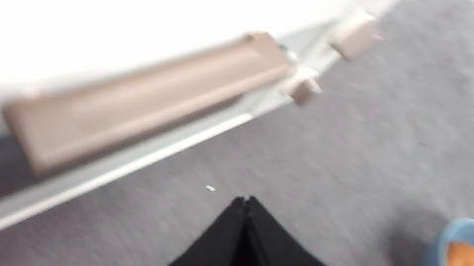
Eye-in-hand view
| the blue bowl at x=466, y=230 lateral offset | Right 21.6 centimeters. |
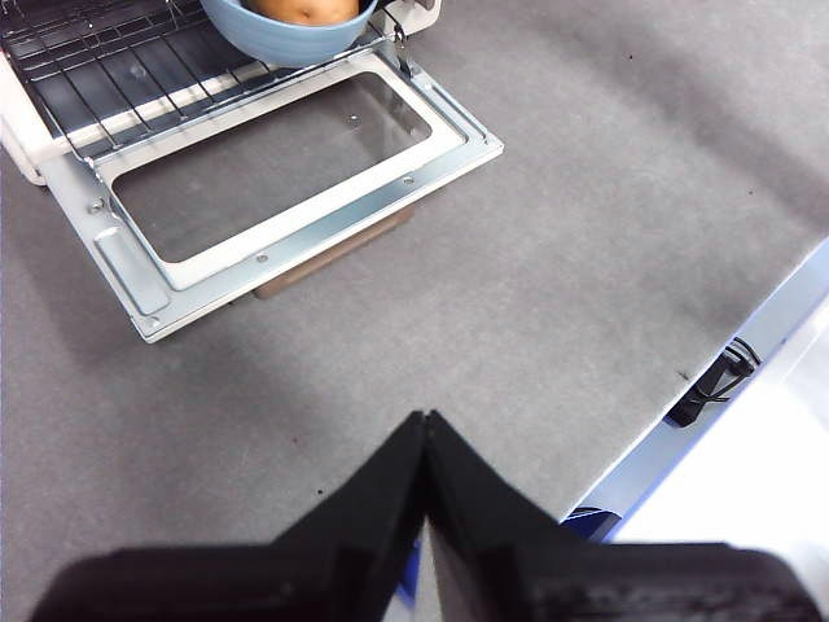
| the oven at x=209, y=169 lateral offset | Left 17.1 centimeters. |
